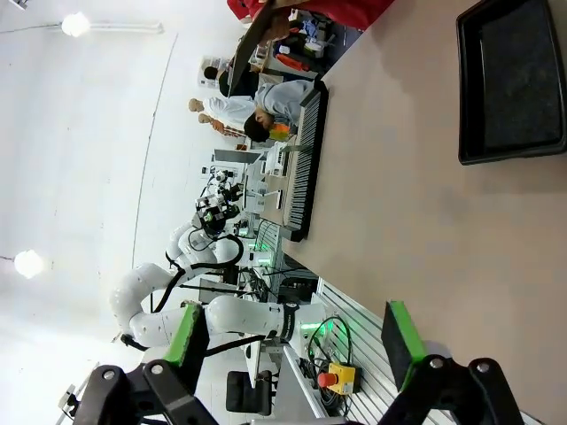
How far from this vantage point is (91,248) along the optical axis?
462.5 cm

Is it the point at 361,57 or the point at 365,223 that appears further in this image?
the point at 361,57

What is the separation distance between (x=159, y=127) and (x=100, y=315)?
339.6cm

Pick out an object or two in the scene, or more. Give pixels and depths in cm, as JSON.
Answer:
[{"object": "tan table", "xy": [416, 238], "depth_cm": 40.4}, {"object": "black tray", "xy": [512, 81], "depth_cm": 23.4}]

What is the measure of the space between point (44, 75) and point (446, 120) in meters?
6.272

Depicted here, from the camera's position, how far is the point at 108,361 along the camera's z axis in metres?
3.531

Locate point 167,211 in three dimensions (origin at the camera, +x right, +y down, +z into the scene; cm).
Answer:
(-187.5, -15.5, 485.7)

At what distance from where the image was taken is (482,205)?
0.945 ft

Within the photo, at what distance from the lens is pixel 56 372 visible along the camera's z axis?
282.6 cm

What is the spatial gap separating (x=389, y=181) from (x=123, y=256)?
5164 mm

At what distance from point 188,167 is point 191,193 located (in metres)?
0.414

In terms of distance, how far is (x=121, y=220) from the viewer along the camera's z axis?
469.5 cm

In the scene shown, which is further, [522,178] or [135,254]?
[135,254]

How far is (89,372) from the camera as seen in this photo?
3132 millimetres

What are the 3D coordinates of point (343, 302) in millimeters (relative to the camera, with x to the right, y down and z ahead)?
(177, 249, 940)

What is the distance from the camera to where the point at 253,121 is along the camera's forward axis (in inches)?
98.07

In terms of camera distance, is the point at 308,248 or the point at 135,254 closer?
the point at 308,248

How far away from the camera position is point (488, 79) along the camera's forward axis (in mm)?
269
